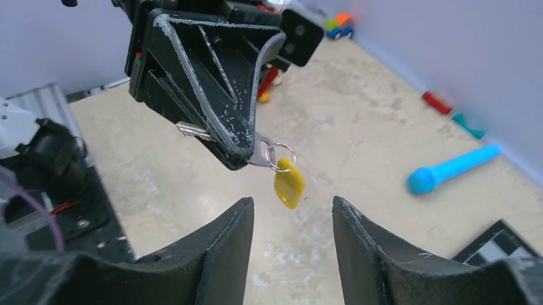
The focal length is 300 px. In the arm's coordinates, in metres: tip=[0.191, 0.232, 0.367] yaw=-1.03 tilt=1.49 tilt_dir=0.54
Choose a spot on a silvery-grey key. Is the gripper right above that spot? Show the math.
Silvery-grey key: at (259, 152)
Where the gripper would land: below the image
Gap right in the image ≈ -0.018 m
Gap up in the image ≈ 0.034 m
Image right, in the arm's axes = (cos(yaw), sin(yaw)) = (cos(-1.03), sin(-1.03)) = (0.515, -0.857)
Image up, in the arm's axes = (-sin(yaw), cos(yaw)) = (0.857, 0.515)
Move = gap right × image right + gap up × image up = -0.018 × (0.515, -0.857) + 0.034 × (0.857, 0.515) = (0.020, 0.033) m
Target = tip + move = (0.191, 0.232) + (0.020, 0.033) = (0.211, 0.265) m
Length of the move = √(0.020² + 0.033²) = 0.039 m
Lined up (within 0.02 m)? 0.039 ≥ 0.02, so no
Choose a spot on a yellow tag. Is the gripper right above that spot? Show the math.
Yellow tag: at (289, 184)
Where the gripper would land: below the image
Gap right in the image ≈ -0.001 m
Gap up in the image ≈ 0.024 m
Image right, in the arm's axes = (cos(yaw), sin(yaw)) = (cos(-1.03), sin(-1.03)) = (0.515, -0.857)
Image up, in the arm's axes = (-sin(yaw), cos(yaw)) = (0.857, 0.515)
Move = gap right × image right + gap up × image up = -0.001 × (0.515, -0.857) + 0.024 × (0.857, 0.515) = (0.020, 0.013) m
Target = tip + move = (0.191, 0.232) + (0.020, 0.013) = (0.211, 0.245) m
Length of the move = √(0.020² + 0.013²) = 0.024 m
Lined up (within 0.02 m)? 0.024 ≥ 0.02, so no
